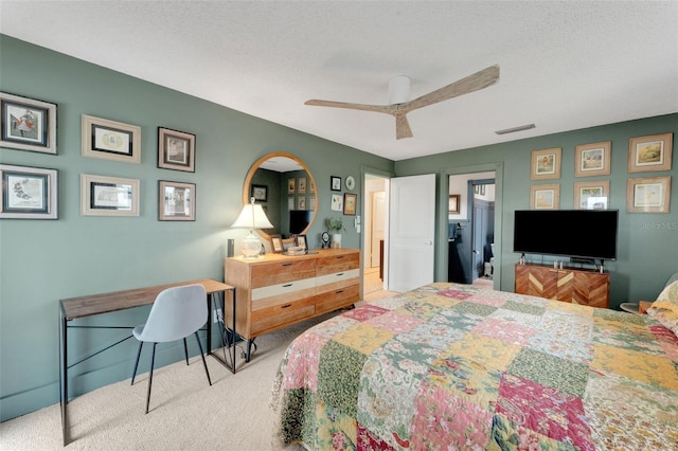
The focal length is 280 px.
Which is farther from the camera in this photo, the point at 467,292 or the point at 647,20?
the point at 467,292

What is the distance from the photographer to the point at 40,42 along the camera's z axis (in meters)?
1.82

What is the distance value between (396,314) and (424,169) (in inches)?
137

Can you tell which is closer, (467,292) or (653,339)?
(653,339)

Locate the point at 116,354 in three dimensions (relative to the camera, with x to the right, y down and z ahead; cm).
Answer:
(-176, 101, 220)

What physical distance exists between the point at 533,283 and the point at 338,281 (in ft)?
7.64

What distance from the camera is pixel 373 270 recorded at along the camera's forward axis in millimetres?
6898

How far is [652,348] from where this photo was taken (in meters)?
1.35

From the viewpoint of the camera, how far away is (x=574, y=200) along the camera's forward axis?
11.0 ft

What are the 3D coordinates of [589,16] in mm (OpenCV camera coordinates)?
(1336, -1116, 1485)

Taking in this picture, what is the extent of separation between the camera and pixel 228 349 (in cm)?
271

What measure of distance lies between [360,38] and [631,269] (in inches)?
147

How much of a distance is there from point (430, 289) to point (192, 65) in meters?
2.55

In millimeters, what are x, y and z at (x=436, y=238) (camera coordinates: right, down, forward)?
(1595, 216, 4535)

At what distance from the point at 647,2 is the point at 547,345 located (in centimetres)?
178

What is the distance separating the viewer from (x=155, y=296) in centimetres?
206

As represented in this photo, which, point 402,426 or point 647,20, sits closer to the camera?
point 402,426

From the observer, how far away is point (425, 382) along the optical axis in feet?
3.61

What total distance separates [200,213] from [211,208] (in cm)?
11

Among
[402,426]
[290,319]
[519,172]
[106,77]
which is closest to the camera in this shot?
[402,426]

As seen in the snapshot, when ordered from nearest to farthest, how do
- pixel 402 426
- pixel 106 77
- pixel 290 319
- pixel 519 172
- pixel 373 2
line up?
pixel 402 426 < pixel 373 2 < pixel 106 77 < pixel 290 319 < pixel 519 172

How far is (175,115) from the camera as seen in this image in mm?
2475

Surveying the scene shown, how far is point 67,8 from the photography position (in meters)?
1.52
